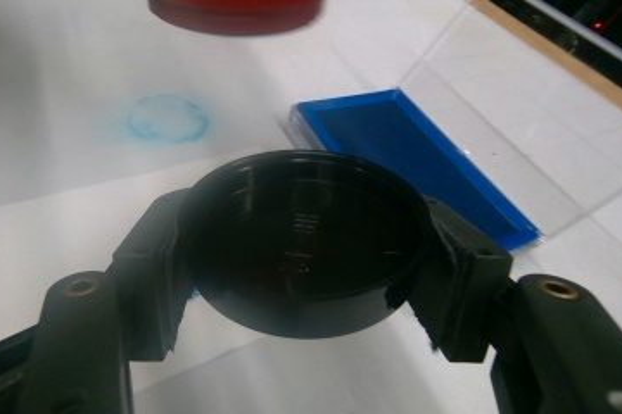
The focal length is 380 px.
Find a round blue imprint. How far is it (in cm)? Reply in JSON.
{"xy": [166, 118], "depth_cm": 23.3}
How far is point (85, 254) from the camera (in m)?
0.17
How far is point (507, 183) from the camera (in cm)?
24.7
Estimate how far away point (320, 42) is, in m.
0.32
